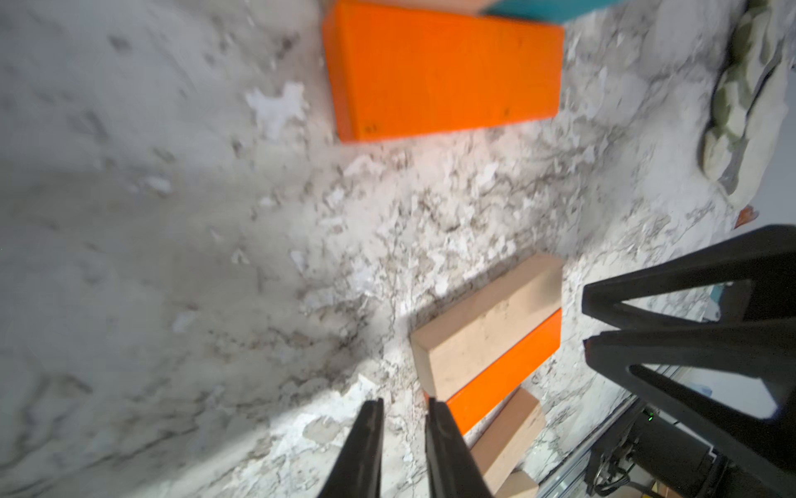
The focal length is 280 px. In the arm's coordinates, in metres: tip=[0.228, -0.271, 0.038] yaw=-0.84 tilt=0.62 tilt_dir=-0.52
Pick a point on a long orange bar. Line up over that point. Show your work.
Long orange bar: at (427, 71)
Spot straight below the gripper: (367, 369)
Gap right in the image ≈ 0.013 m
Gap up in the image ≈ 0.098 m
Image right, in the arm's axes = (cos(yaw), sin(yaw)) = (cos(-0.84), sin(-0.84)) = (0.667, -0.745)
Image up, in the arm's axes = (-sin(yaw), cos(yaw)) = (0.745, 0.667)
Move = gap right · image right + gap up · image up = 0.013 · (0.667, -0.745) + 0.098 · (0.745, 0.667) = (0.082, 0.056) m
Target = tip + move = (0.228, -0.271) + (0.082, 0.056) = (0.310, -0.215) m
Distance to move = √(0.082² + 0.056²) = 0.099 m
Lined up before moving (within 0.02 m)? 0.099 ≥ 0.02, so no
